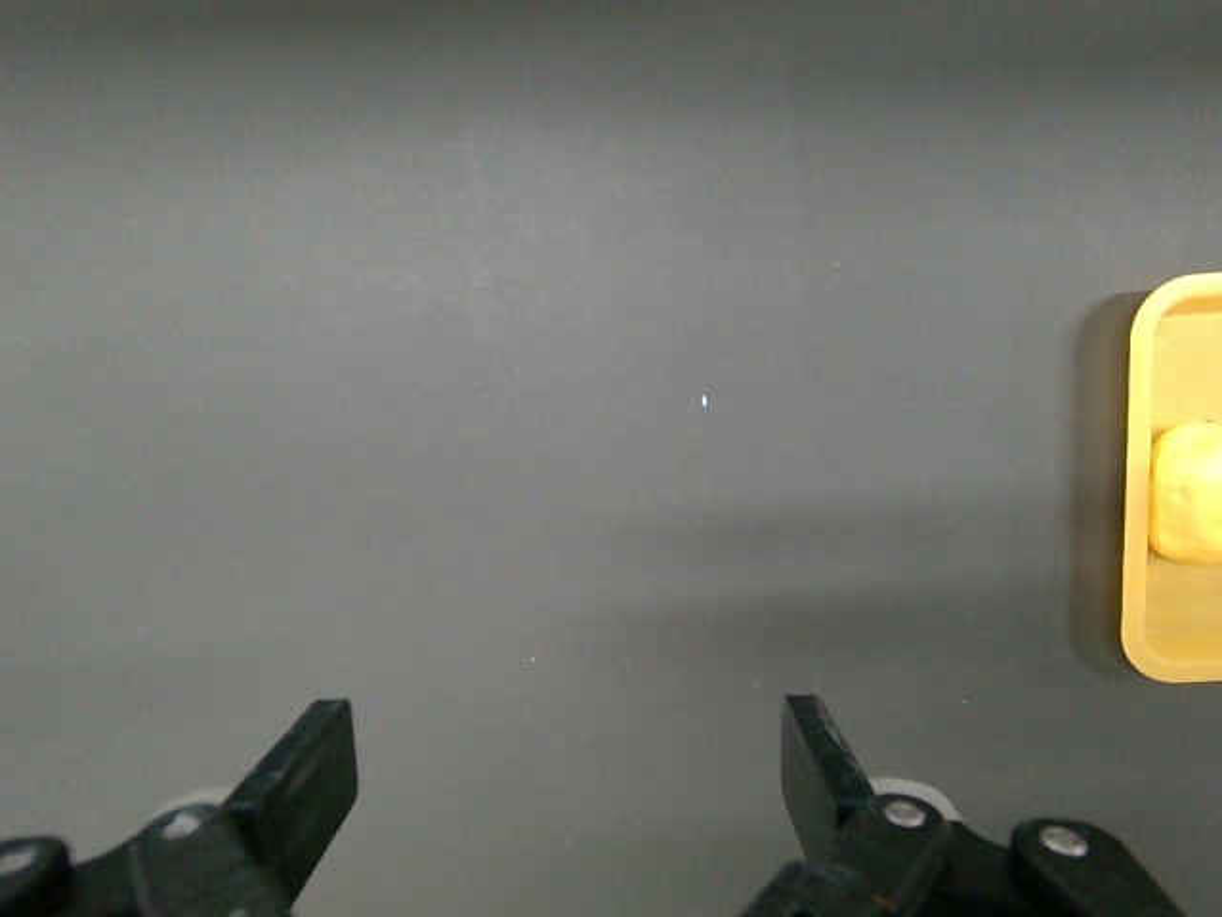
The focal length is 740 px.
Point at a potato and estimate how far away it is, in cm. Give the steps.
Position in the image: (1194, 490)
Edges: (1185, 425), (1185, 560)
Apparent span = 560 − 425 = 135 px
Physical span ≈ 8.7 cm
Depth = focal length × physical span / apparent span = 740 × 8.7 / 135 = 47.7 cm
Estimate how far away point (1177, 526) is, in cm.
46.6
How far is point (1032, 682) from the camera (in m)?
0.519
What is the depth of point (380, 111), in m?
0.478
